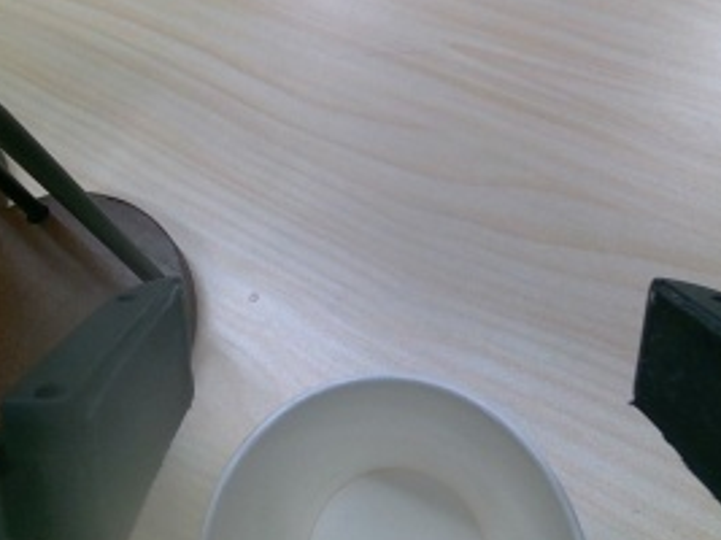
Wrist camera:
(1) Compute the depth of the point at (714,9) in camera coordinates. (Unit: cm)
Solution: 25.6cm.
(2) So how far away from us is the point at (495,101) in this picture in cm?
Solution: 24.4cm.
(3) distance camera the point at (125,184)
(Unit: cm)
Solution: 24.1cm.
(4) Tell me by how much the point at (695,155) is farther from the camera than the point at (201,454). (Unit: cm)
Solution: 3.3cm.
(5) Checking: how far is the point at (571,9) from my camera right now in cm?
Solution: 26.3cm.
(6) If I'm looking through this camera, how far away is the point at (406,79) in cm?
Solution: 25.3cm.
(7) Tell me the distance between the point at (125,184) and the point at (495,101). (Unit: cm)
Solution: 15.7cm.
